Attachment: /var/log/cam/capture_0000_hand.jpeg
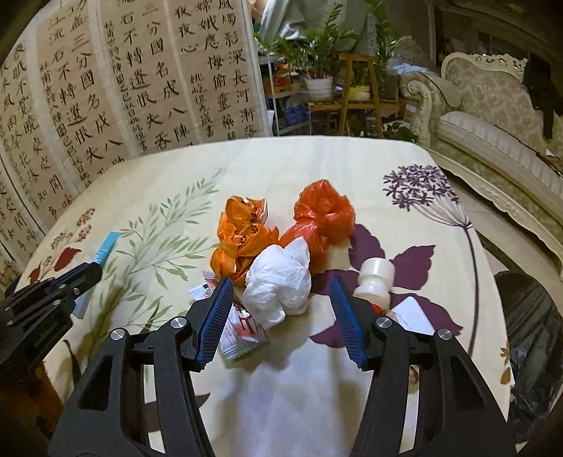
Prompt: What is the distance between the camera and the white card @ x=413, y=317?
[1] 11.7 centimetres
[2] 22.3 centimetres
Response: [1]

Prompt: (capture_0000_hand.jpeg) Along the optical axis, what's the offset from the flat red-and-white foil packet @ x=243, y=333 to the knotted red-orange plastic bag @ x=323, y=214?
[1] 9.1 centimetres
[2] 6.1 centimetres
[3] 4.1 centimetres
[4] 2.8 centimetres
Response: [3]

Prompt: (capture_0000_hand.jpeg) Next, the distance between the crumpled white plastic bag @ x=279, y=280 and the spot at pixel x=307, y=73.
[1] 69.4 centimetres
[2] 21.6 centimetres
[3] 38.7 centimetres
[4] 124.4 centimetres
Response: [4]

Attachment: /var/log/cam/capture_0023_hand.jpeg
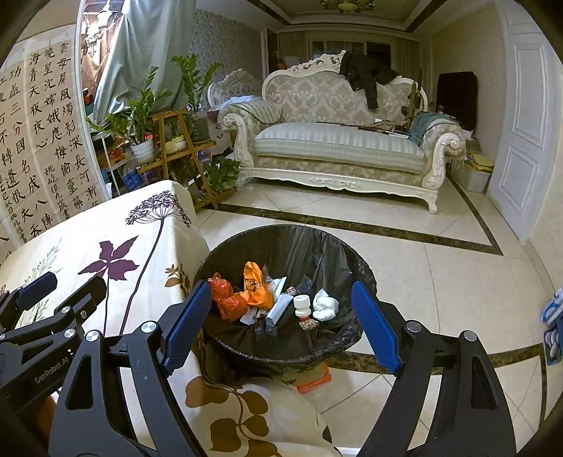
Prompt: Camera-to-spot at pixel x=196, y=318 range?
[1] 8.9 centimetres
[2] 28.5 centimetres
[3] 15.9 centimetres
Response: [1]

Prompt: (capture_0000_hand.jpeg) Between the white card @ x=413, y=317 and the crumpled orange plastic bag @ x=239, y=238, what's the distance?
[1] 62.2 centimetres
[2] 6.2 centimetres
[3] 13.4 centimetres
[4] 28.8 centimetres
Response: [3]

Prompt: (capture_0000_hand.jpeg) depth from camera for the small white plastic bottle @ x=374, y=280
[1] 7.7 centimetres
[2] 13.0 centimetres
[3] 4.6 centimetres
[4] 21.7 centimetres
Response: [2]

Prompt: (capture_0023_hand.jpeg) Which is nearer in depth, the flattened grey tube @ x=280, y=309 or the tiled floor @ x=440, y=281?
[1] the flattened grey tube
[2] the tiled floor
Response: [1]

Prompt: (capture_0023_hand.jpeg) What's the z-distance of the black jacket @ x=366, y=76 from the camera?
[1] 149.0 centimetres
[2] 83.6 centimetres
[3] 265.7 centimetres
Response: [1]

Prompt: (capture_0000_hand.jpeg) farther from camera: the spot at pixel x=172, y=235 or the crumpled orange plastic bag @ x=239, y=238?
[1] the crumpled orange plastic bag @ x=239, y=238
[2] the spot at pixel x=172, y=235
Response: [2]

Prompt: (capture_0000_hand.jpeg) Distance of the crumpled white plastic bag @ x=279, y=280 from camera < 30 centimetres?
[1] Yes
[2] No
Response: [1]

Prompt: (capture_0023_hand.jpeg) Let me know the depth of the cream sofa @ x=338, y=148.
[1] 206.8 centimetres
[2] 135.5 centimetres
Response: [2]

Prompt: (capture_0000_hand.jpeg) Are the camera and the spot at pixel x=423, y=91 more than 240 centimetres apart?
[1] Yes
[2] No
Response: [2]

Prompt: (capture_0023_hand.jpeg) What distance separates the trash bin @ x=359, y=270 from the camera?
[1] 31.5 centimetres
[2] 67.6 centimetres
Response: [1]

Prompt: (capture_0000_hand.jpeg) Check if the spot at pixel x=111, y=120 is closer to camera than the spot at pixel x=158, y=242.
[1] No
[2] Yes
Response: [1]

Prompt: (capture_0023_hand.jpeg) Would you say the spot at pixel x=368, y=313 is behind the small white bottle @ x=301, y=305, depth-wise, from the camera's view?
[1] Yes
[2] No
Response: [2]

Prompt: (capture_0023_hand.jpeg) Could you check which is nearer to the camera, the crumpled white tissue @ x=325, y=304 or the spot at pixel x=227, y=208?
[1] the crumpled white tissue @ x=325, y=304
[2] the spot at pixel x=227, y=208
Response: [1]

